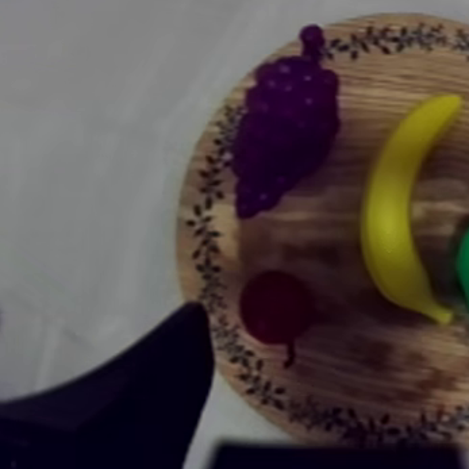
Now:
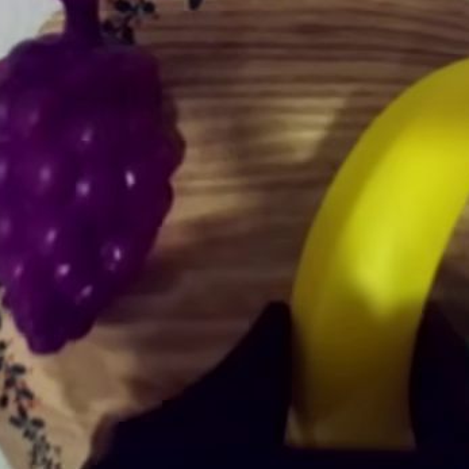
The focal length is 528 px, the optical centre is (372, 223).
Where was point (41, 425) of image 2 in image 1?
[218, 270]
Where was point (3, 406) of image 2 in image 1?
[195, 257]
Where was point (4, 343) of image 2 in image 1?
[210, 218]
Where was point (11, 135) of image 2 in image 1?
[272, 95]
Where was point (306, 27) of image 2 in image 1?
[404, 75]
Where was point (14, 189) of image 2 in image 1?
[268, 116]
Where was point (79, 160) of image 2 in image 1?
[302, 110]
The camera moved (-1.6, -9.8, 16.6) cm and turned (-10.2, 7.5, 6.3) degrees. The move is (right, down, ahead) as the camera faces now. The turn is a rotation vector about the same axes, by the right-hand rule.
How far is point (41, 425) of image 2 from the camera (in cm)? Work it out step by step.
In image 1: (218, 270)
Lens distortion: too large to triangulate
Estimated depth ≈ 17.3 cm
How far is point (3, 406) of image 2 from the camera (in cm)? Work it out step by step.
In image 1: (195, 257)
Lens distortion: too large to triangulate
Estimated depth ≈ 17.0 cm
